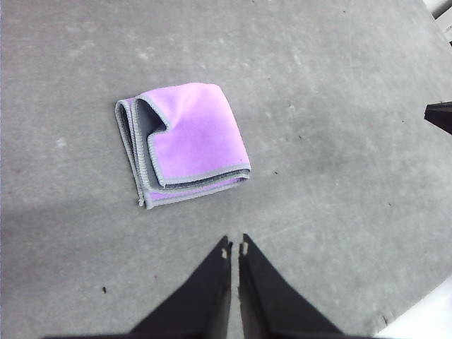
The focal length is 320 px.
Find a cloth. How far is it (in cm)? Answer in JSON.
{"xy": [186, 150], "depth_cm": 34.1}
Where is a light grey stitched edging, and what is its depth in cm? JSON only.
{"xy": [124, 132], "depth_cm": 32.9}
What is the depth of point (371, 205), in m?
0.460
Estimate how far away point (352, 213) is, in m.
0.436
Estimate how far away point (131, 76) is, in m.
0.362
